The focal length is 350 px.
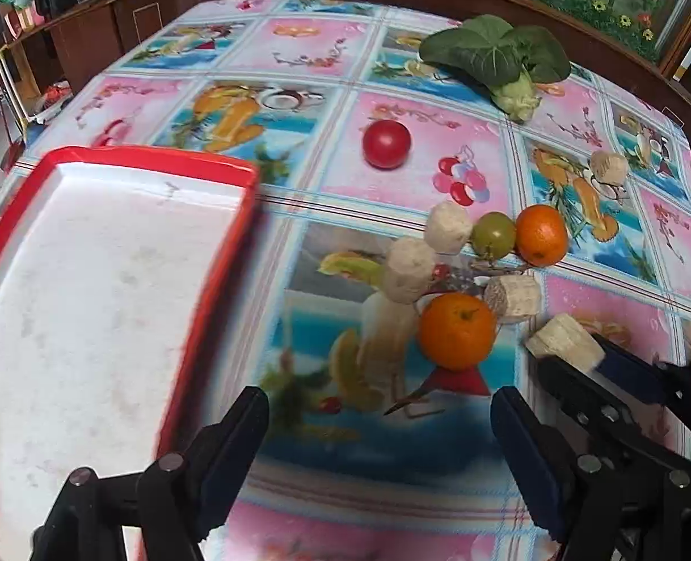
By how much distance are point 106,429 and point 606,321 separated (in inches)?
11.19

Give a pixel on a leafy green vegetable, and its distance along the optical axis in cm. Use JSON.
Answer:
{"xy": [497, 55], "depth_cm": 23.4}

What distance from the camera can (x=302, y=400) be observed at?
14.5 cm

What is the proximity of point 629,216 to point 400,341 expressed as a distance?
0.24 m

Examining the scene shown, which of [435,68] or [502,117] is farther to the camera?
[435,68]

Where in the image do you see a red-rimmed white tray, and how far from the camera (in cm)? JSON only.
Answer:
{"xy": [99, 270], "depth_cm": 16.7}

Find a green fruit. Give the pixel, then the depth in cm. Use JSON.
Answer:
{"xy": [492, 235], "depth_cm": 17.0}

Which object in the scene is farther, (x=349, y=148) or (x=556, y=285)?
(x=349, y=148)

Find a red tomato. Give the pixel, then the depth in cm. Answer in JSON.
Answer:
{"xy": [386, 144], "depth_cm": 19.8}

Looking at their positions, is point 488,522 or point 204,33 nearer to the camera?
point 488,522

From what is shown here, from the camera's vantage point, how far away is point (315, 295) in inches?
6.69

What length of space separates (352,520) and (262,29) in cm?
44.8

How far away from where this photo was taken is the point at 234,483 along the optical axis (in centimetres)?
7.8

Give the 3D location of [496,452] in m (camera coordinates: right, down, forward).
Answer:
(0.069, 0.079, 0.136)

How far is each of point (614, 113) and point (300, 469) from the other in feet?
1.55

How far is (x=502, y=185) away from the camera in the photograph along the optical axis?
21.7 cm

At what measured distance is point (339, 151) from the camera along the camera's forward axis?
0.726ft

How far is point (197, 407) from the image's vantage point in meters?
0.14

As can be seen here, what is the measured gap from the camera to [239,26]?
0.32m

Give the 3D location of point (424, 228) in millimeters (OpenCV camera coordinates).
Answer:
(44, -30, 193)

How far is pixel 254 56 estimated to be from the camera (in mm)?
290
